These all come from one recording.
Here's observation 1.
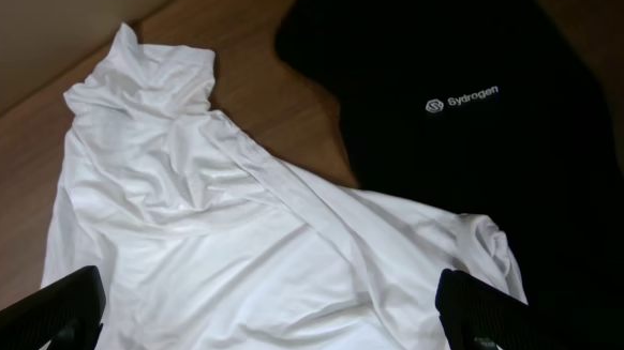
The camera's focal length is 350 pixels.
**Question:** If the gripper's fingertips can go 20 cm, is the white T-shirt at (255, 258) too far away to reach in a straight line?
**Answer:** yes

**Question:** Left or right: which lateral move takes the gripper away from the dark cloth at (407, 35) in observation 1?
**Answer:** left

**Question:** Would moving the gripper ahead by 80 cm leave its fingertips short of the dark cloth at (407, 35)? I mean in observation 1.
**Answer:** no

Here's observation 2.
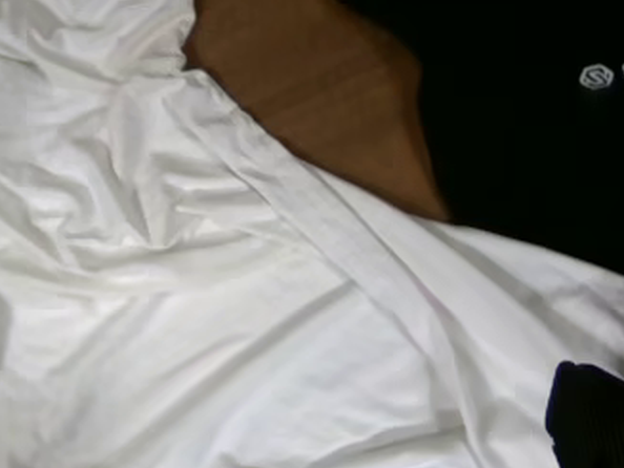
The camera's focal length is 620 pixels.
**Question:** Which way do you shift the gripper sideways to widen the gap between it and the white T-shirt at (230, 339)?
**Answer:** right

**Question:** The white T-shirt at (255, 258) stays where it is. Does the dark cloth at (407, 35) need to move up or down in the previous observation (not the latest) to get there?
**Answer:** down

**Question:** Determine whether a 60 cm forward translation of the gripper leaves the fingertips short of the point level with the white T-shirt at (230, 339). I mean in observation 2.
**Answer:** no

